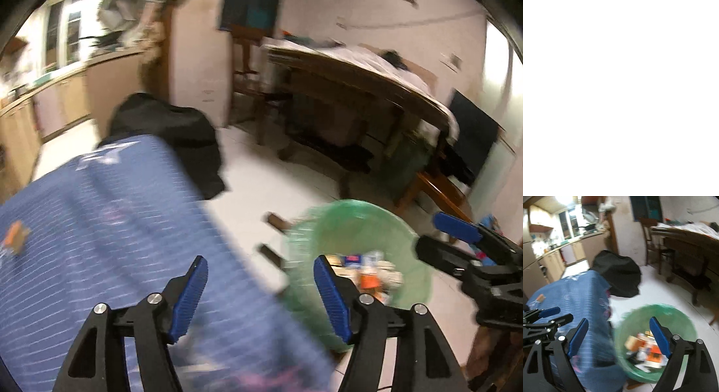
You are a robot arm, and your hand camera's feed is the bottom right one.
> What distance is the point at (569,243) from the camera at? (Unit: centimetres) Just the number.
240.1
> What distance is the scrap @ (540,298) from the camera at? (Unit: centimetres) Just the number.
36.8
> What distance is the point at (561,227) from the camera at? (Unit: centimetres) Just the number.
221.4
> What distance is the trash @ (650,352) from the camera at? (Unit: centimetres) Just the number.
22.4
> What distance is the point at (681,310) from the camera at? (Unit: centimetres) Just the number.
78.0
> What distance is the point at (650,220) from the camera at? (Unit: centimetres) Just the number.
120.6
